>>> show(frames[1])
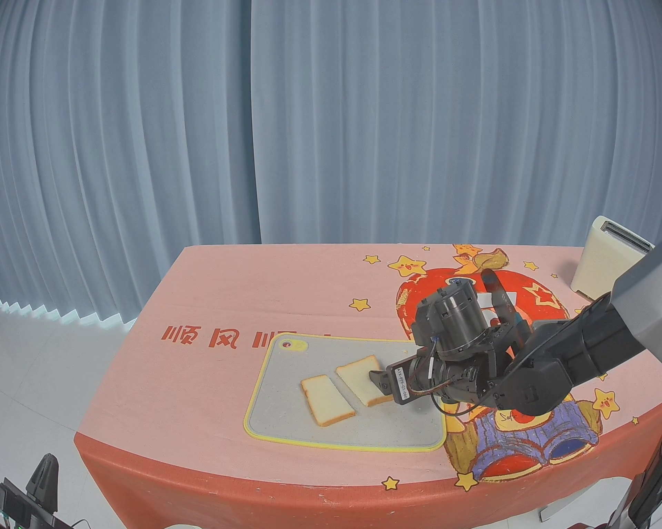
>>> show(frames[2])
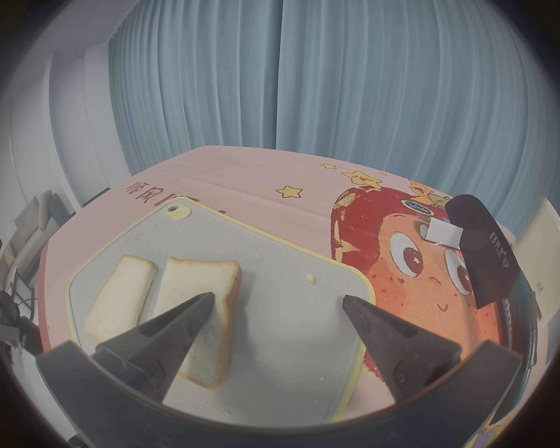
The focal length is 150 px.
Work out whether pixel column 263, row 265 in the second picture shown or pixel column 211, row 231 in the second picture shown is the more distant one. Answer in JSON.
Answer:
{"result": "pixel column 211, row 231 in the second picture shown"}
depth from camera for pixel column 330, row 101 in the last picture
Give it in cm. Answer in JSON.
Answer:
{"result_cm": 64.2}
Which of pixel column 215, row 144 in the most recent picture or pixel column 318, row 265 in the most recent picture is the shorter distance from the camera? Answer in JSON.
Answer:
{"result": "pixel column 318, row 265 in the most recent picture"}
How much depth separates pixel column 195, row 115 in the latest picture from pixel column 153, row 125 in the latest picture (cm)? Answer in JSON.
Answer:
{"result_cm": 20.2}
